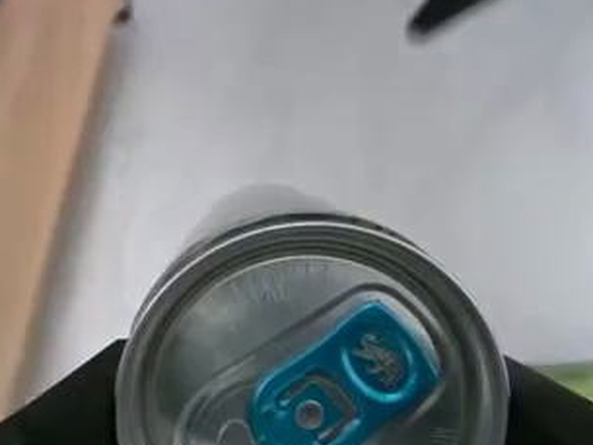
What is the depth value of pixel column 450, row 127? Pixel column 450, row 127 sits about 18.2 in away.
Quick one: depth of pixel column 263, row 243? That's 3.5 in.
what depth is pixel column 146, row 337 at That's 3.3 in.
pixel column 510, row 201 further from lens than pixel column 49, row 102
True or false? true
